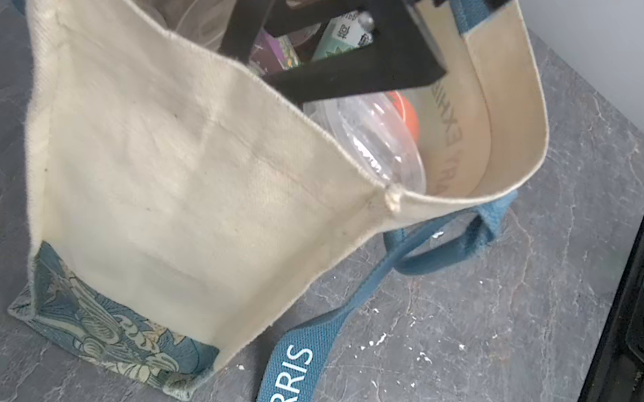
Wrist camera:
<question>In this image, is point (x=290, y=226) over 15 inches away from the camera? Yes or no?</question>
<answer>No</answer>
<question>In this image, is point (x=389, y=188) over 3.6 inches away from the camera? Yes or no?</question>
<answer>Yes</answer>
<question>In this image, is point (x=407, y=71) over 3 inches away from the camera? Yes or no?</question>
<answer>Yes</answer>
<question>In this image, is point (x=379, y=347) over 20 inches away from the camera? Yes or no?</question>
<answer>No</answer>
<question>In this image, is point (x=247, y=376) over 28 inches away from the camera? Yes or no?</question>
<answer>No</answer>
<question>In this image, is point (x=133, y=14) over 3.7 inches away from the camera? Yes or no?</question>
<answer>Yes</answer>
